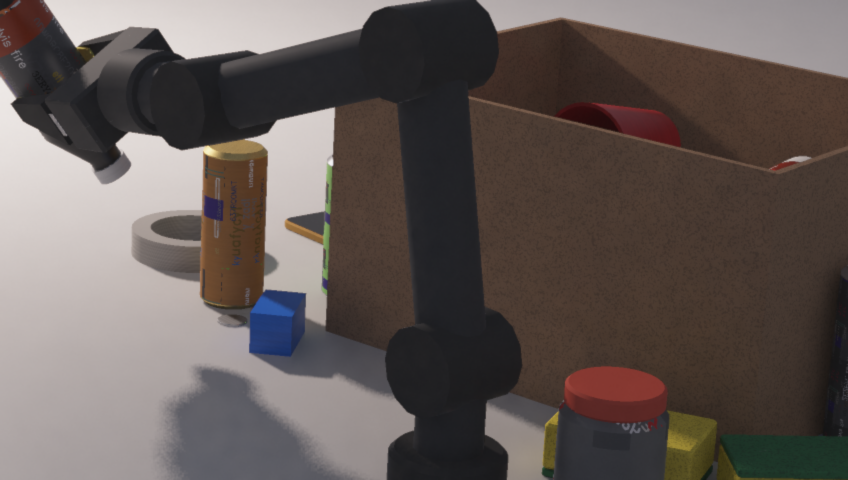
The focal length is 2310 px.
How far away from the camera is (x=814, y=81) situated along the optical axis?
1880 mm

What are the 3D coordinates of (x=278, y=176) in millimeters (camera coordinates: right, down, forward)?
(-145, -63, 2302)

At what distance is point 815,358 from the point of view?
1682 millimetres

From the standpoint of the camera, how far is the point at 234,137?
1.621m

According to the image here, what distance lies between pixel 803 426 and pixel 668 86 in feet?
1.287

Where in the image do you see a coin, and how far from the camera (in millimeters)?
(232, 320), 1883 millimeters

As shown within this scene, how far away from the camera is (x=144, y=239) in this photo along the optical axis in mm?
2008

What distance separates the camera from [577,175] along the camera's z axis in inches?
66.27

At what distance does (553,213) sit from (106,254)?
0.502m

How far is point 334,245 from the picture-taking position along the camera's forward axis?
1.851m

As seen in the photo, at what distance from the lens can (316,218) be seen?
2.144 metres

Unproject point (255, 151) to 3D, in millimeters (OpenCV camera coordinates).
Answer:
(-137, -72, 1883)

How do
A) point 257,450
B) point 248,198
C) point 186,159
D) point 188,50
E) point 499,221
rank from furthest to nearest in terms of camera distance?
point 188,50 > point 186,159 > point 248,198 > point 499,221 > point 257,450

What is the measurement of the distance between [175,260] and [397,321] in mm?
264

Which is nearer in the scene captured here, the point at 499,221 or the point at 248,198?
the point at 499,221

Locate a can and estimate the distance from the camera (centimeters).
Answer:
(233, 224), 188.8 centimeters

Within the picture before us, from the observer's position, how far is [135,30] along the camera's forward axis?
1.753m

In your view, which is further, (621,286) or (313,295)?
(313,295)

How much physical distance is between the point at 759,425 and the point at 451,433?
0.242m
